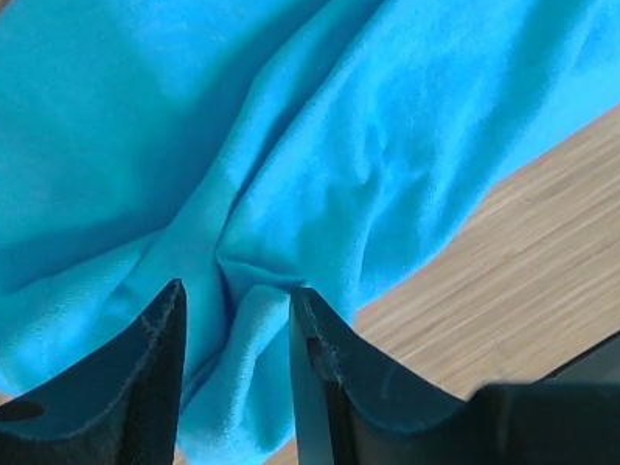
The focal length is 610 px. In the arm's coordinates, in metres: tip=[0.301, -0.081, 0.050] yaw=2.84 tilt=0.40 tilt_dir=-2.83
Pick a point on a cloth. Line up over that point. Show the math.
Cloth: pixel (264, 76)
Going straight down, the gripper lands at: (208, 227)
Gap right in the image ≈ 0.018 m
Gap up in the image ≈ 0.039 m
Image right, in the arm's axes = (cos(yaw), sin(yaw)) = (cos(2.84), sin(2.84)) = (-0.955, 0.297)
Image up, in the arm's axes = (-sin(yaw), cos(yaw)) = (-0.297, -0.955)
Move = gap right * image right + gap up * image up = 0.018 * (-0.955, 0.297) + 0.039 * (-0.297, -0.955) = (-0.029, -0.032) m
Goal = tip + move = (0.301, -0.081) + (-0.029, -0.032) = (0.272, -0.113) m
Length of the move = sqrt((-0.029)^2 + (-0.032)^2) = 0.043 m
Already lined up (within 0.02 m)? 0.043 >= 0.02, so no
